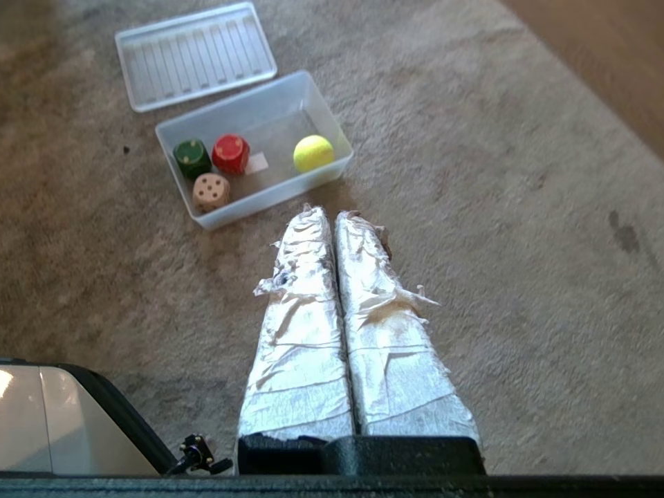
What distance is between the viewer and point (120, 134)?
2.475ft

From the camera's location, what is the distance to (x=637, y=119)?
2.839 ft

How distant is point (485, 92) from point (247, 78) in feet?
1.448

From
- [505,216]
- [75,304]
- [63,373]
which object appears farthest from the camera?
[505,216]

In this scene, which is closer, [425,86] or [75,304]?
[75,304]

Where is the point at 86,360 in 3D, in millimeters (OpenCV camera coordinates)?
(-365, 166, 626)

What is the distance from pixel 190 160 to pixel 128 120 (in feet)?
0.605

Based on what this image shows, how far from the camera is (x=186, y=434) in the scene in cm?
61.3

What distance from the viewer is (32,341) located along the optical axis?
630 mm

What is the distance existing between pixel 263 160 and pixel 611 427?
67.6 centimetres

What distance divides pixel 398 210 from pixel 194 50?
0.488 metres

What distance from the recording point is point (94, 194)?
714mm

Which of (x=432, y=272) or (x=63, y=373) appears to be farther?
(x=432, y=272)

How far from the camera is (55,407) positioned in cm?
38.2

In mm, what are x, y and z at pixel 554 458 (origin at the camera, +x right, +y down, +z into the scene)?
(316, 301, 661)

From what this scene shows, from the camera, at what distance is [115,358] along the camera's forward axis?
635mm

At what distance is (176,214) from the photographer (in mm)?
715

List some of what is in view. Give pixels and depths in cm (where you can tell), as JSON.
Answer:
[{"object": "clear box", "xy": [325, 111]}, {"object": "red die", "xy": [231, 153], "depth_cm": 70.0}, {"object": "beige die", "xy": [211, 192], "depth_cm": 67.5}, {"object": "tennis ball", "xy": [314, 153], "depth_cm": 71.0}, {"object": "flat ribbed lid", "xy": [194, 56], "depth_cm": 81.8}, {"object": "green die", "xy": [190, 157], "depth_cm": 68.8}]
